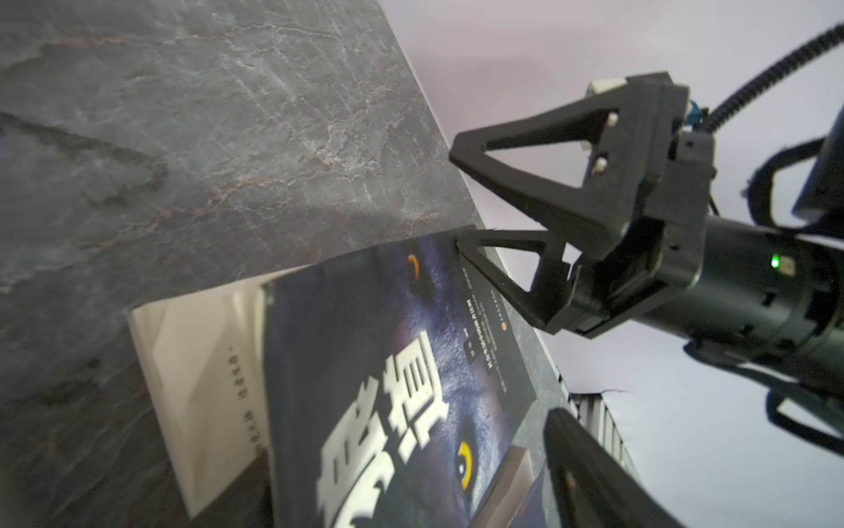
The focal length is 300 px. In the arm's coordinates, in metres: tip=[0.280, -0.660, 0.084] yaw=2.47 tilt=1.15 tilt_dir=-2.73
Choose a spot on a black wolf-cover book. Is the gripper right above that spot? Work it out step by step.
Black wolf-cover book: at (400, 389)
Where the gripper would land: (327, 429)
Gap right in the picture: about 0.022 m
Gap up in the picture: about 0.015 m
Picture right, in the arm's axes = (cos(yaw), sin(yaw)) = (cos(2.47), sin(2.47)) = (-0.783, 0.622)
Picture up, in the arm's axes = (-sin(yaw), cos(yaw)) = (-0.622, -0.783)
Move = gap right * picture right + gap up * picture up = 0.022 * (-0.783, 0.622) + 0.015 * (-0.622, -0.783) = (-0.027, 0.002) m
Goal = tip + move = (0.280, -0.660) + (-0.027, 0.002) = (0.253, -0.658) m
Distance to move = sqrt((-0.027)^2 + 0.002^2) = 0.027 m
Lined up (within 0.02 m)? 0.027 >= 0.02, so no
